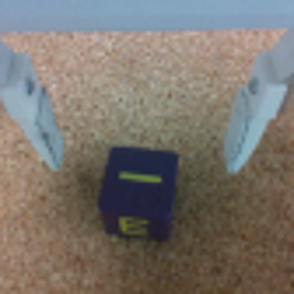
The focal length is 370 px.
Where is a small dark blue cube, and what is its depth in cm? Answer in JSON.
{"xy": [145, 197], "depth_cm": 17.1}
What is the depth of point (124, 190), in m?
0.172
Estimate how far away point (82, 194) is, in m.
0.210
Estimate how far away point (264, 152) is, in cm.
22.5
